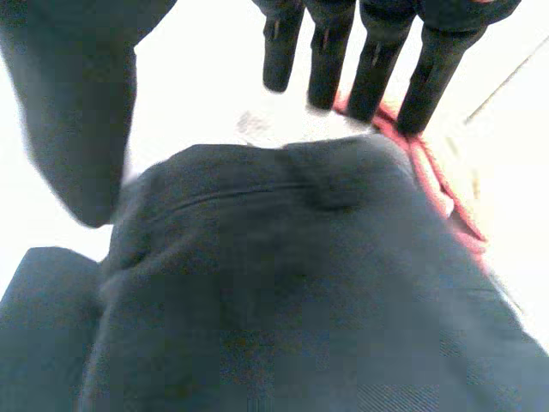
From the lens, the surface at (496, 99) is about 30 inches away.
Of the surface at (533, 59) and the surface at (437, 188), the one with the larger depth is the surface at (533, 59).
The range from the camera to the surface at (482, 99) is 31 inches.
